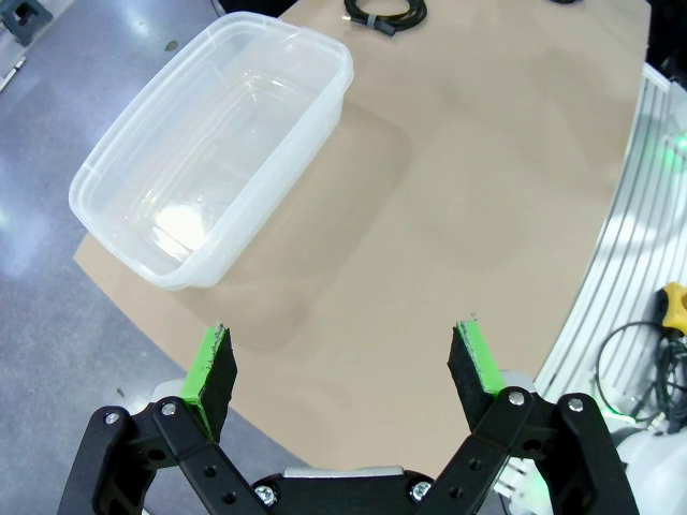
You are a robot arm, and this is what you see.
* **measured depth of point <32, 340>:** 1.369 metres
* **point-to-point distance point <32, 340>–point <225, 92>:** 1.652 metres
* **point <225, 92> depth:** 0.501 metres
